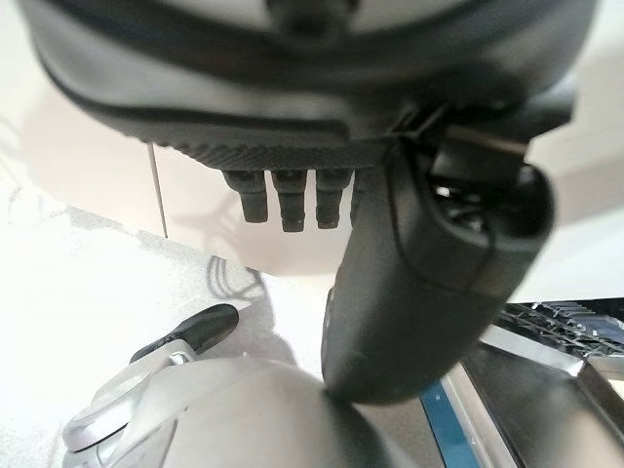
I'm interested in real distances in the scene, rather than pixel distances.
Measured point to point, the spot at (308,352) and the spot at (268,313) are 12.8 centimetres apart.
Measured from the camera, the closer of the spot at (388,340) and the spot at (214,445) is the spot at (388,340).
The estimated depth of the spot at (268,313) from the camera is 65.6 centimetres.
In this image, the depth of the spot at (308,352) is roughly 67.4 centimetres.
The spot at (104,232) sits 58.5 centimetres from the camera.
The vector from the spot at (234,404) to the spot at (119,342) has a length of 59.5 centimetres.
Measured in 3D, the distance from the spot at (214,445) to the spot at (104,232) is 63.7 centimetres.
The spot at (234,404) appears at a camera distance of 11.0 centimetres.
